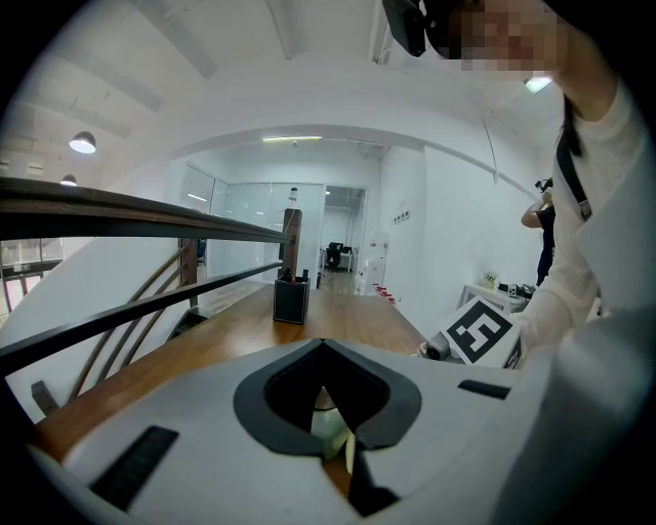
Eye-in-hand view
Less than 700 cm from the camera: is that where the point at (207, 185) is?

yes

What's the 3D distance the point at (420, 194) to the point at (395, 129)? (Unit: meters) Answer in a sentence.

The direct distance between the point at (420, 194) and the point at (395, 129) works out to 0.77 m.

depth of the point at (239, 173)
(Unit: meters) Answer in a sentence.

Relative to the camera, the point at (239, 173) sits at a depth of 3.47 m.

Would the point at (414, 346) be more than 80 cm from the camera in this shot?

no

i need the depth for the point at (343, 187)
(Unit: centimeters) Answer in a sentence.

The estimated depth of the point at (343, 187) from the camera is 351 cm.

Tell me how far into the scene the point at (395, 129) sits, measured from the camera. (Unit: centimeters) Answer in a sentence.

From where the picture was taken, the point at (395, 129) is about 129 cm away.

